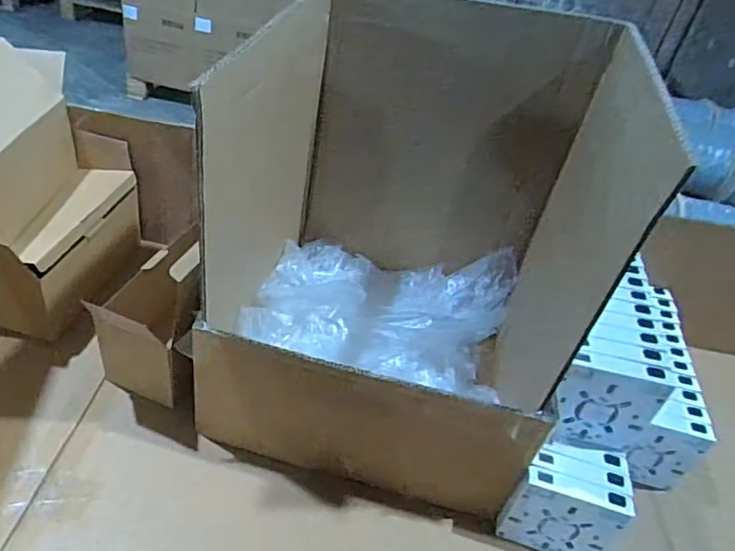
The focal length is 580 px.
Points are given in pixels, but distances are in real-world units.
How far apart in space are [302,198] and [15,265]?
33.1cm

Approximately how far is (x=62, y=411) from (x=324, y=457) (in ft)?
0.886

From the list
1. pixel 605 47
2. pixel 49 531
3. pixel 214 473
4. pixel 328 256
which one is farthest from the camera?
pixel 328 256

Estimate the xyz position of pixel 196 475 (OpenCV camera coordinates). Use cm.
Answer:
(-16.3, 19.0, 52.2)

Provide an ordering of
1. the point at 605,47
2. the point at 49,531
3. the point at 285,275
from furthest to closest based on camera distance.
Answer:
the point at 285,275 > the point at 605,47 > the point at 49,531

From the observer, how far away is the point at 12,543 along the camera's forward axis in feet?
1.440

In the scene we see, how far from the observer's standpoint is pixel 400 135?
68.9 centimetres

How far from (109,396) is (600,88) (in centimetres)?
57.7

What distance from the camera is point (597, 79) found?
0.594m

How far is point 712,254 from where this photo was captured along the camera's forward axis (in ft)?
3.183

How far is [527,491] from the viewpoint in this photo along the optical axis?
0.508 meters

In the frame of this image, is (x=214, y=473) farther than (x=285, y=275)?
No

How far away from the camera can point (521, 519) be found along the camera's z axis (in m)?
0.528

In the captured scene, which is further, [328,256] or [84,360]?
[328,256]

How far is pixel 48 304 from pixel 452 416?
42.7 cm

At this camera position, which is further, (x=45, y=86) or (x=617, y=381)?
(x=45, y=86)

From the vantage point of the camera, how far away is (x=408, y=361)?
59.4 cm

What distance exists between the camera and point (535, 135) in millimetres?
638

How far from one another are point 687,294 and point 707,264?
5.5cm

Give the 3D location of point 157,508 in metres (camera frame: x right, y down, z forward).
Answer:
(-0.190, 0.211, 0.493)

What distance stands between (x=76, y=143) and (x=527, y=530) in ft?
2.209

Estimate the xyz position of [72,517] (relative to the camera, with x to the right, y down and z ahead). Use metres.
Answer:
(-0.260, 0.213, 0.470)

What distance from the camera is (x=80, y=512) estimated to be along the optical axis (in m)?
0.475
